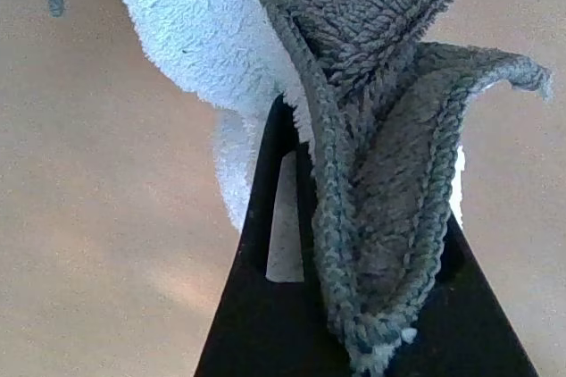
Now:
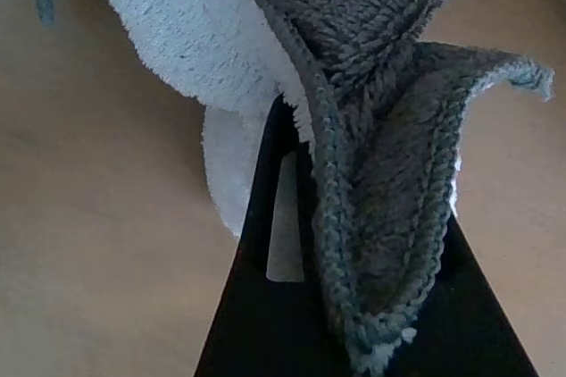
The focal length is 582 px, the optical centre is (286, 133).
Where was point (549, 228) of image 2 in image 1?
out of view
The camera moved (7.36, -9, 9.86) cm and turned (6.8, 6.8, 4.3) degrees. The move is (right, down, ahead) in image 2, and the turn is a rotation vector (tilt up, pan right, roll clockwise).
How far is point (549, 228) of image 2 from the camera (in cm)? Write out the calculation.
Same point in image 1: out of view, so can't triangulate
Estimated depth: about 31.3 cm
